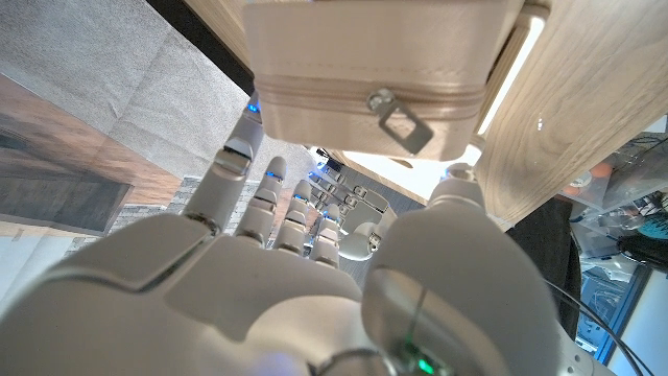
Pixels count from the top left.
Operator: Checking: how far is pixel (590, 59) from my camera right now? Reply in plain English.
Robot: Pixel (590, 59) lies at roughly 6.8 inches from the camera.
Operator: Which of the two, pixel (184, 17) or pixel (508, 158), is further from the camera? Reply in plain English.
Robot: Between pixel (184, 17) and pixel (508, 158), the one lying at greater depth is pixel (184, 17).
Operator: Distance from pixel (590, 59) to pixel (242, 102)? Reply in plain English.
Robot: The distance separating pixel (242, 102) and pixel (590, 59) is roughly 25.1 inches.
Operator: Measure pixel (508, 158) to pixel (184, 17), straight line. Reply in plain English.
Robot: The 3D distance between pixel (508, 158) and pixel (184, 17) comes to 25.9 inches.
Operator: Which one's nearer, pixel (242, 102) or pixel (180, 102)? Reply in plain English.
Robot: For pixel (242, 102) versus pixel (180, 102), closer to the camera is pixel (180, 102).
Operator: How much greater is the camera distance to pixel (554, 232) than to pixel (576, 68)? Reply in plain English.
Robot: The difference in camera distance, pixel (554, 232) minus pixel (576, 68), is 44.5 inches.
